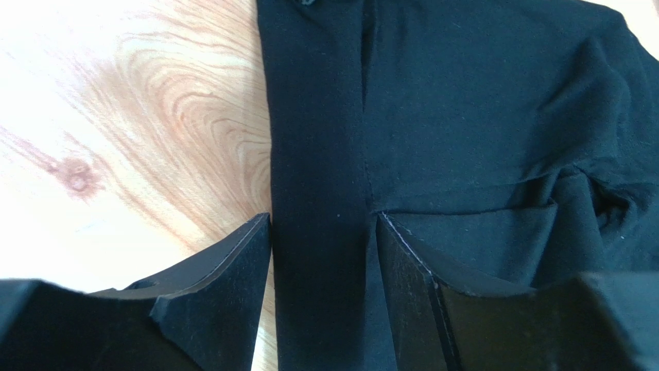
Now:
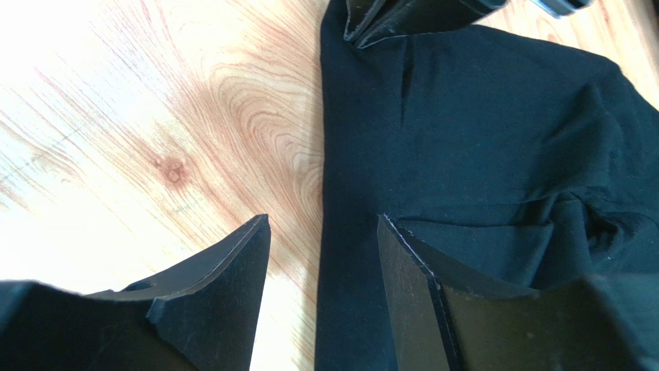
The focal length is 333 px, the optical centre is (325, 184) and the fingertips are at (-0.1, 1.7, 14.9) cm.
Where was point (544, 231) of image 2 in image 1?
[547, 212]
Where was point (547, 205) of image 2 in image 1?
[548, 183]
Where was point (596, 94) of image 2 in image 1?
[598, 50]
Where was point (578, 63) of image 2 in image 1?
[576, 13]
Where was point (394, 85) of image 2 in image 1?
[351, 49]
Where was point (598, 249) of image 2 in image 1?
[609, 228]
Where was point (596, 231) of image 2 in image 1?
[605, 208]
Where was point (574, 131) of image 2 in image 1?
[575, 95]
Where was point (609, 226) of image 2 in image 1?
[619, 201]
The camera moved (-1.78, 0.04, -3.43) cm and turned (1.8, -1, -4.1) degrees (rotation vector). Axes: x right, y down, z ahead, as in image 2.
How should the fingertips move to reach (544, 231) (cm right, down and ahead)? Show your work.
In image 1: (547, 212)
Lens distortion: small
With the camera's turn undone = (547, 212) rotated by (-1.8, 1, 4.1) degrees = (553, 239)
Shift in x = 553 − 544 = 9 px, too small to triangulate
Estimated depth ≈ 22.9 cm
Right of the camera ≈ 15.3 cm
Down from the camera ≈ 3.2 cm
Offset = (right, down, depth) − fingertips = (15.3, 3.2, 22.9) − (-0.1, 1.7, 14.9) = (15.4, 1.5, 8.0) cm
Would the fingertips close on that exact spot? no
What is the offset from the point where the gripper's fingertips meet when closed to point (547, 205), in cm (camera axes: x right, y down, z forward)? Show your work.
In image 1: (548, 183)
Lens distortion: small
With the camera's turn undone = (548, 183) rotated by (-1.8, 1, 4.1) degrees = (556, 210)
Shift in x = 556 − 547 = 9 px, too small to triangulate
Estimated depth ≈ 23.3 cm
Right of the camera ≈ 15.8 cm
Down from the camera ≈ 1.5 cm
Offset = (right, down, depth) − fingertips = (15.8, 1.5, 23.3) − (-0.1, 1.7, 14.9) = (15.9, -0.2, 8.4) cm
Would the fingertips close on that exact spot? no
